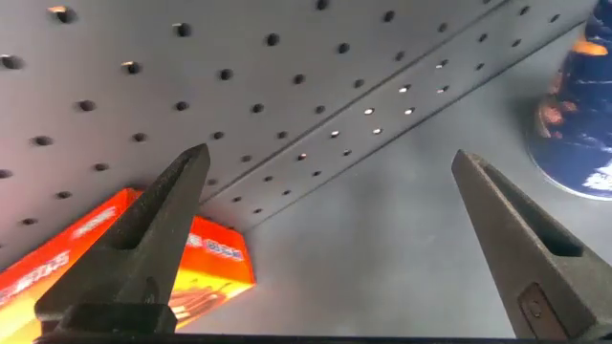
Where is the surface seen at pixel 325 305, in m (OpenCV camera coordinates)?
(0.012, 0.080, 0.193)

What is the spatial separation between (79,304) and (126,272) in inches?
0.41

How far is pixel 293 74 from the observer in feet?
0.490

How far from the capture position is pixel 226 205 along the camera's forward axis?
0.204 meters

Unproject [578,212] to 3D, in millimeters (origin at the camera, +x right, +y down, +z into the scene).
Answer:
(142, 20, 162)

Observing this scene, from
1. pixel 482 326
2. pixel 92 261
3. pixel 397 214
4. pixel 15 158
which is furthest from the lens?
pixel 397 214

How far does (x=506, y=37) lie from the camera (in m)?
0.185

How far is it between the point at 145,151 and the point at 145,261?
87 mm

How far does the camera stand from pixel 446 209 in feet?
0.619

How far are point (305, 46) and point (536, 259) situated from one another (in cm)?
11.7

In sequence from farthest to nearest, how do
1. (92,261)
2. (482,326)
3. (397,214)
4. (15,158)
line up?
(397,214) > (482,326) > (15,158) > (92,261)

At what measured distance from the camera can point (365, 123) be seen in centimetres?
19.6

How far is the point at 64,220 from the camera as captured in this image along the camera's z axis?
0.530 feet

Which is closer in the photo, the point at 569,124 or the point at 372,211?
the point at 569,124

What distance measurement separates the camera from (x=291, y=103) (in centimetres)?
16.2

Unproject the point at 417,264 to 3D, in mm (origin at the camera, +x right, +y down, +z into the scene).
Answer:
(65, 52, 183)

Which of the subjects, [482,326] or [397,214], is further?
[397,214]

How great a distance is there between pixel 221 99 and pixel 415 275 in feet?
0.466

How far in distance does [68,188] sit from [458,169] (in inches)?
6.84

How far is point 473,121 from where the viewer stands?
20.5 cm

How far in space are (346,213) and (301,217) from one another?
1.30 inches

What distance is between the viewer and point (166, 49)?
4.68 inches

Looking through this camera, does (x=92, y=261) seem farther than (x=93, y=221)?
No
